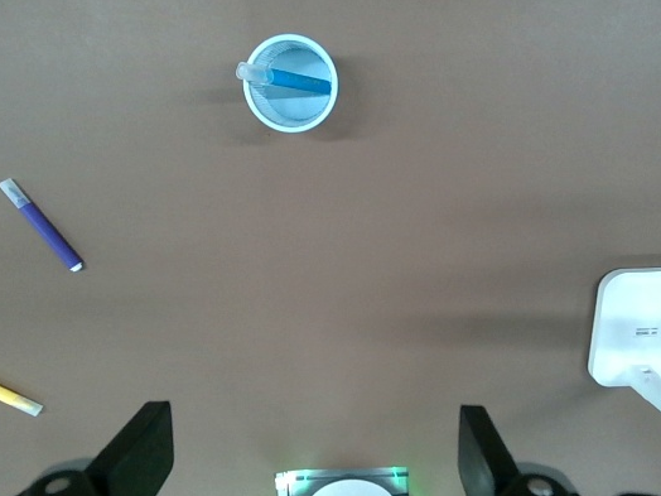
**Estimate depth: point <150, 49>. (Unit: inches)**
21.6 in

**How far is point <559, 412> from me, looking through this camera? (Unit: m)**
0.683 m

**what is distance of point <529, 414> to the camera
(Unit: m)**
0.685 m

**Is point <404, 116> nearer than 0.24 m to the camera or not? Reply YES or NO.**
NO

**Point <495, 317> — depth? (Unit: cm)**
64.0 cm

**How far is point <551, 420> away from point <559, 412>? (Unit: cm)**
1.7 cm

